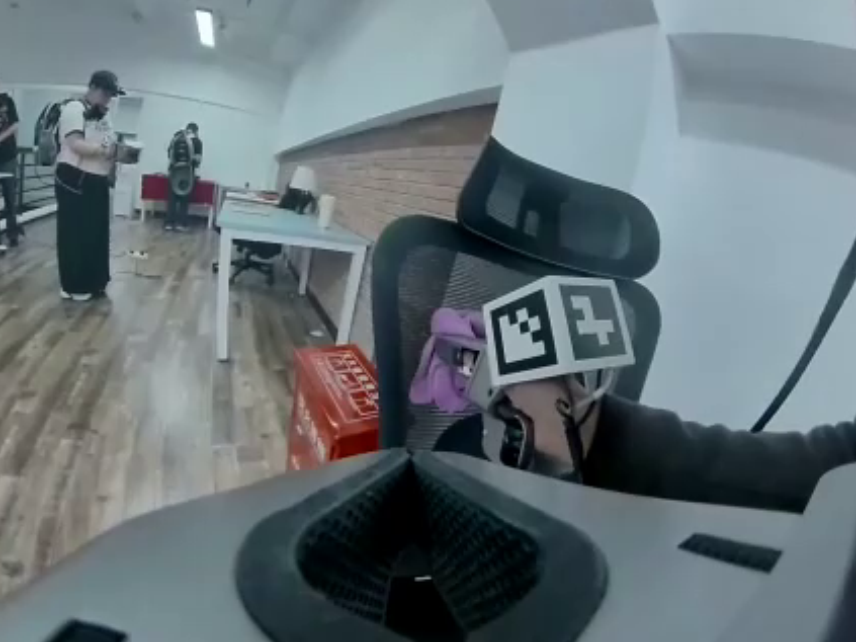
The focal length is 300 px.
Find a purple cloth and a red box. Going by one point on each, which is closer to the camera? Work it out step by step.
Purple cloth: pixel (440, 385), depth ≈ 34.7 cm
Red box: pixel (336, 389), depth ≈ 73.5 cm
Depths: 34.7 < 73.5
Answer: purple cloth
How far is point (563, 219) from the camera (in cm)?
44.3
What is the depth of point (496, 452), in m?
0.250
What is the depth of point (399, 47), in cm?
134.3
